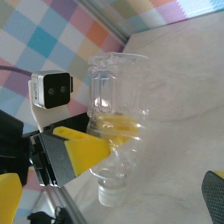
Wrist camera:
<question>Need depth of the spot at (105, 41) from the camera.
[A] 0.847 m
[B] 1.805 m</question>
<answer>[A]</answer>
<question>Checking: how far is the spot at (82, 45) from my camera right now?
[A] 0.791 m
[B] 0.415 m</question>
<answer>[A]</answer>
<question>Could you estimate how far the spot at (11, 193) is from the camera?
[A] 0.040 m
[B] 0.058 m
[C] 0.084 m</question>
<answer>[C]</answer>
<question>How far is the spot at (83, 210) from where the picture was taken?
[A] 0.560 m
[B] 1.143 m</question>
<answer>[A]</answer>
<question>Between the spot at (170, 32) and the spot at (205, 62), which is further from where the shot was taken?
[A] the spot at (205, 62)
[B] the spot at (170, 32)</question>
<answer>[B]</answer>
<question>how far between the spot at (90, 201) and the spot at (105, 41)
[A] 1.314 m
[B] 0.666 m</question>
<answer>[B]</answer>
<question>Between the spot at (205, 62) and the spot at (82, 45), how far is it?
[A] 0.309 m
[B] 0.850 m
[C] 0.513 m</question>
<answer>[C]</answer>
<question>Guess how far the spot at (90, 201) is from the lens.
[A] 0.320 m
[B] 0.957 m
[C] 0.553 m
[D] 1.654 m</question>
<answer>[C]</answer>
